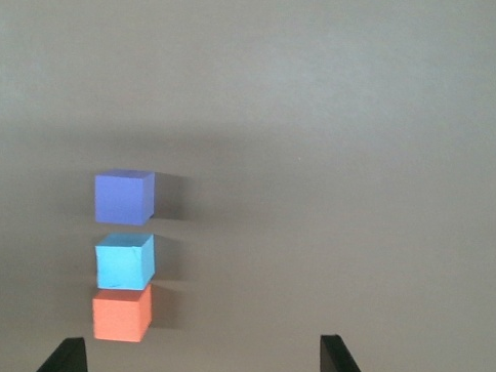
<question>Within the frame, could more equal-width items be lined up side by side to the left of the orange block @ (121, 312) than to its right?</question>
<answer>no</answer>
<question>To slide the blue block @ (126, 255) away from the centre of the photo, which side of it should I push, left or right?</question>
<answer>right</answer>
